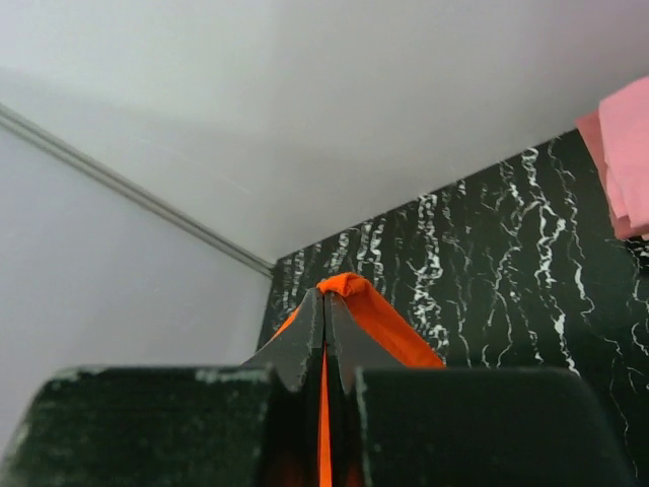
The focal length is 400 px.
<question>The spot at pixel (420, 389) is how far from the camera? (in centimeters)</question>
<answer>3.3 cm</answer>
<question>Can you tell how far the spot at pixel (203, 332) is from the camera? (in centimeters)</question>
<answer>99.7 cm</answer>
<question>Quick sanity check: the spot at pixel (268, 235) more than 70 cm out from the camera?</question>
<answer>yes</answer>
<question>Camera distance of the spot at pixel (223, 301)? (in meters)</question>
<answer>1.065 m</answer>
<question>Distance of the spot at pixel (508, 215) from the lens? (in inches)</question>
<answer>27.0 in</answer>
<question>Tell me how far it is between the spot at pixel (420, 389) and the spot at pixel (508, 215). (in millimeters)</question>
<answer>722 mm</answer>
